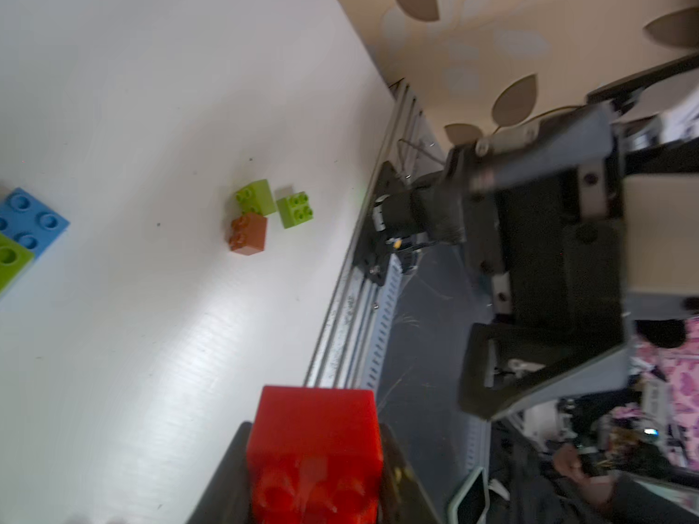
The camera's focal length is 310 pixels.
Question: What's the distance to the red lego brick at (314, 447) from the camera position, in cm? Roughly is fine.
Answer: About 7 cm

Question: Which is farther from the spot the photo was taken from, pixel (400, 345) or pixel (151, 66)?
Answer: Pixel (400, 345)

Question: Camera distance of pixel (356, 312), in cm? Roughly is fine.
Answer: About 43 cm

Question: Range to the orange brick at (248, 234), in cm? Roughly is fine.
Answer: About 27 cm

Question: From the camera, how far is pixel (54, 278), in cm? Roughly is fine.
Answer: About 19 cm

